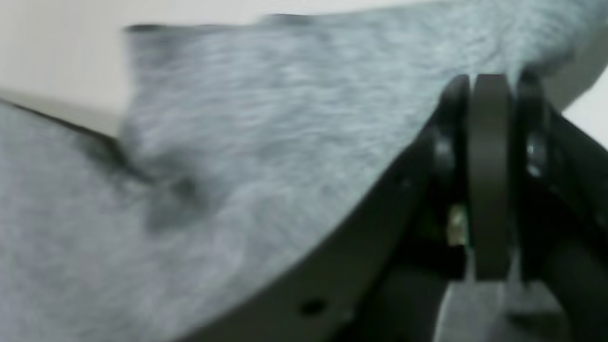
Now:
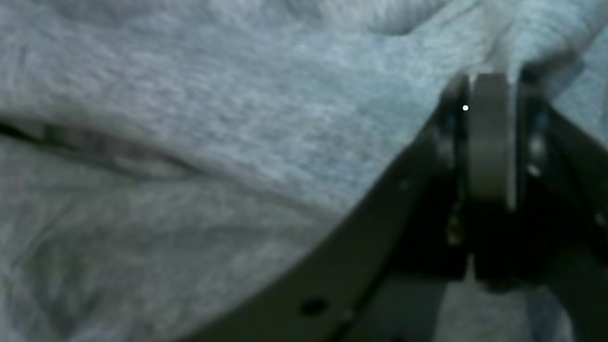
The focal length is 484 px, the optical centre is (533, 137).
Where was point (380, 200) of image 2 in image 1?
on the gripper
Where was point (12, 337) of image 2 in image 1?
out of view
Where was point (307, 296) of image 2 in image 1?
on the gripper
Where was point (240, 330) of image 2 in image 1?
on the gripper
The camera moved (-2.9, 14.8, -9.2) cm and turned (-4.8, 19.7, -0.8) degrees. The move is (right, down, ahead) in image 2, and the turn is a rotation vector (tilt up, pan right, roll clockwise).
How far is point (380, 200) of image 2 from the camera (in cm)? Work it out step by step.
Same point in image 1: it moves with the camera, so can't triangulate
Depth ~ 7.9 cm
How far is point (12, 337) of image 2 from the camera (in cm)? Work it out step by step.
Same point in image 1: out of view, so can't triangulate
Depth ~ 16.5 cm
